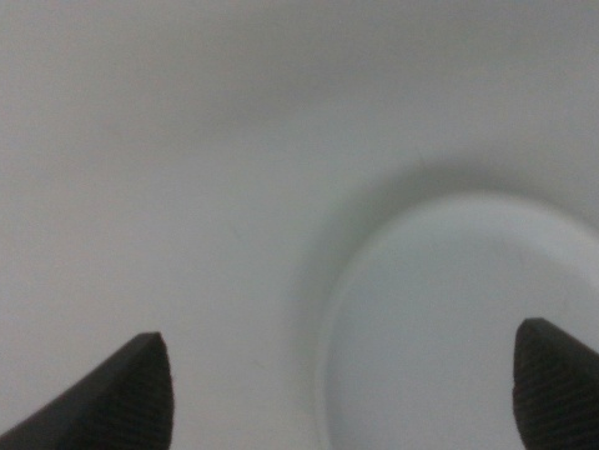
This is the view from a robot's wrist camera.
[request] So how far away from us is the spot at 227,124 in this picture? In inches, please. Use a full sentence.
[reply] Along the camera's viewing axis, the spot at 227,124 is 12.8 in out.
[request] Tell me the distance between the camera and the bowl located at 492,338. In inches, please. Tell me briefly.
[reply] The bowl located at 492,338 sits 11.5 in from the camera.
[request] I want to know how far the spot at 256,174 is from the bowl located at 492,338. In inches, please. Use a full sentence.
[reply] In the real scene, the spot at 256,174 and the bowl located at 492,338 are separated by 6.1 in, point to point.
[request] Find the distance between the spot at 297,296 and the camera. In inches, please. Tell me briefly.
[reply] The spot at 297,296 sits 11.5 in from the camera.
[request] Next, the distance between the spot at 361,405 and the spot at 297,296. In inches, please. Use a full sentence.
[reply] distance from the spot at 361,405 to the spot at 297,296 is roughly 2.4 in
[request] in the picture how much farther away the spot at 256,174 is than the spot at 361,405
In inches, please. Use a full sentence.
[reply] The additional distance from the camera to the spot at 256,174, beyond the spot at 361,405, is 1.7 in.
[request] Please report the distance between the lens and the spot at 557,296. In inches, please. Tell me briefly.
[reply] The spot at 557,296 is at a depth of 12.0 in.
